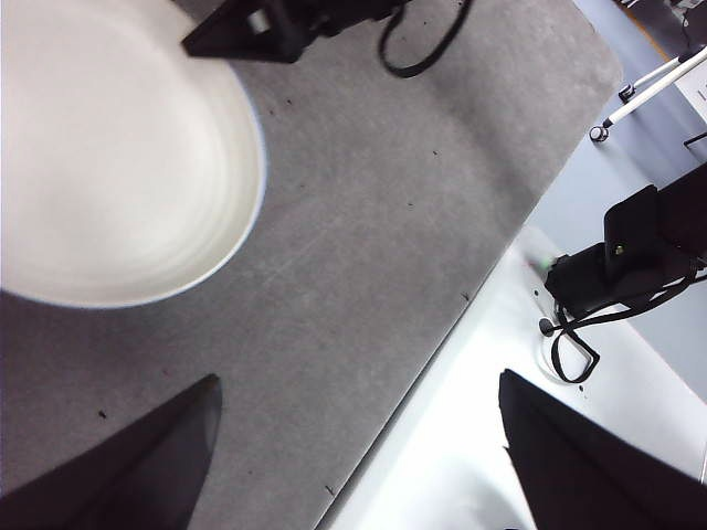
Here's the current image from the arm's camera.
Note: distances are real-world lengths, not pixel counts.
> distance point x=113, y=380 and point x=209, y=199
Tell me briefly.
Close to 12.8 centimetres.
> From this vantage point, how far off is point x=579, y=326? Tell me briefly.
52.5 centimetres from the camera.
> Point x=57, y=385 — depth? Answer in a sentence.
I'd estimate 29.5 centimetres.
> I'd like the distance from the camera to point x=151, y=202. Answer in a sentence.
I'd estimate 31.5 centimetres.
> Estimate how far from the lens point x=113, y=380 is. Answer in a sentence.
The camera is 31.1 centimetres from point x=113, y=380.
